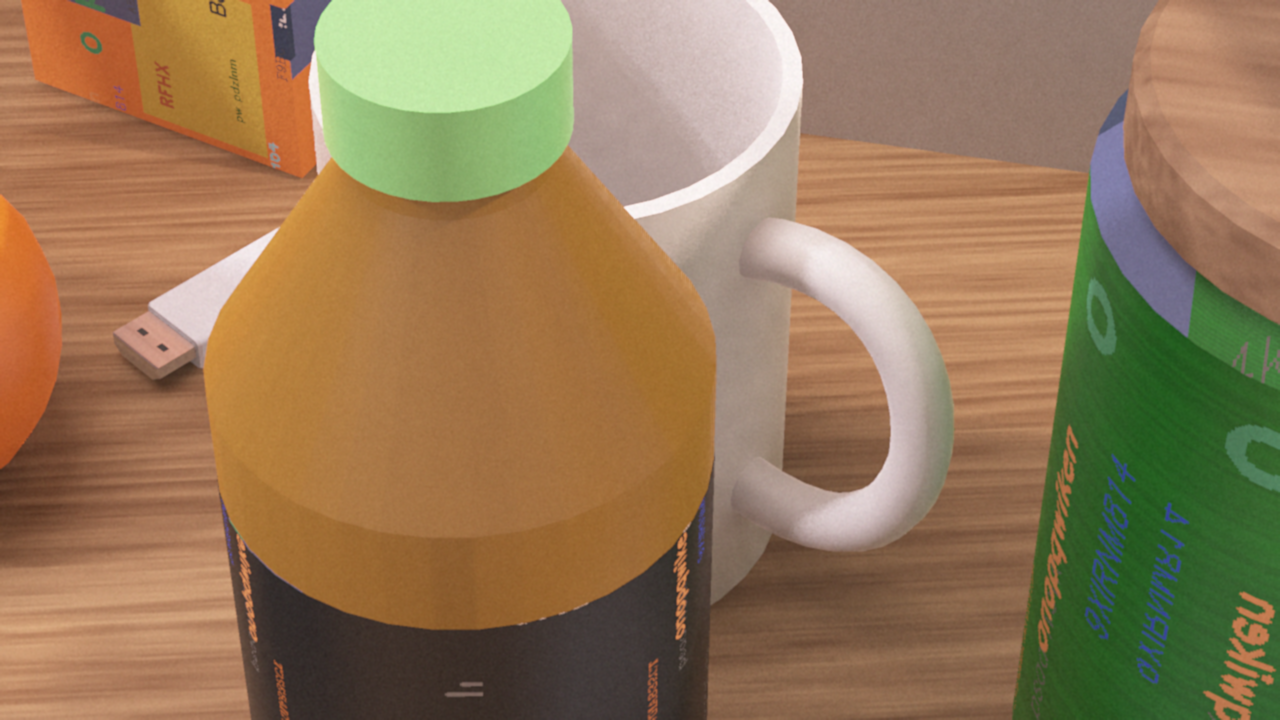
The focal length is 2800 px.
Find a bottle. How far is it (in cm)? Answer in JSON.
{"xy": [463, 401], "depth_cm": 33.2}
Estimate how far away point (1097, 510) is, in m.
0.390
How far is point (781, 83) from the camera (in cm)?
44.5
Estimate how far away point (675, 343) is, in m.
0.350
